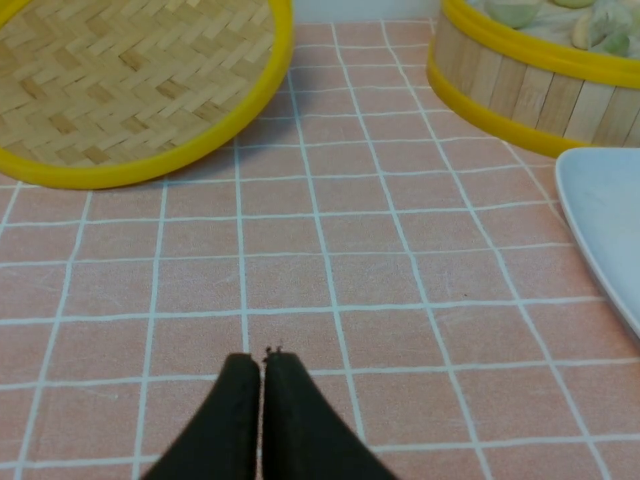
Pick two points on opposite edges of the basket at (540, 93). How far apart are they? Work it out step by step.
Physical size ≈ 7.1 cm
Edges: (533, 150), (565, 45)
Size in pixels = √((565 − 533)² + (150 − 45)²) = 110 px
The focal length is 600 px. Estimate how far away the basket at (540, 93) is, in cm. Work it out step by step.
Distance from the camera = focal length × physical size ÷ size in pixels = 600 × 7.1 ÷ 110 = 38.7 cm
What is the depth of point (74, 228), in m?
0.362
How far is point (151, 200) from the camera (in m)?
0.381
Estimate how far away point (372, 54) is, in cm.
53.4
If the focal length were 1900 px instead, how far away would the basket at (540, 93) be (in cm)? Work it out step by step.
Distance from the camera = focal length × physical size ÷ size in pixels = 1900 × 7.1 ÷ 110 = 122.6 cm
